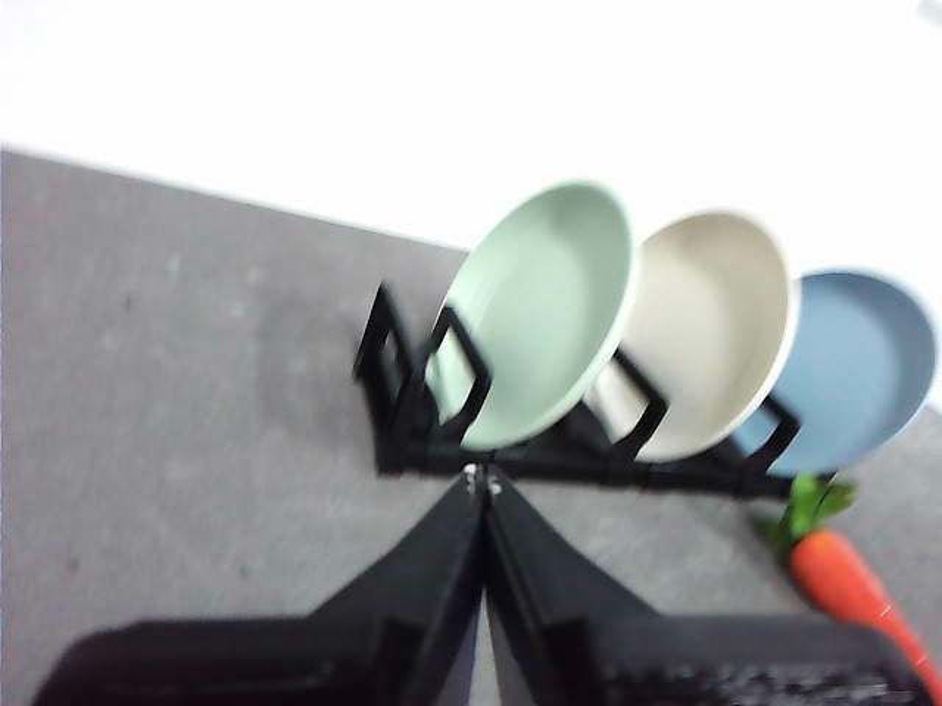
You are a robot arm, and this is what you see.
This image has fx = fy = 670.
> can u tell if the green plate near column 540, row 312 is left or right of gripper
right
> Along the direction of approach, how far does the green plate near column 540, row 312 lie ahead of the tips?
roughly 13.9 inches
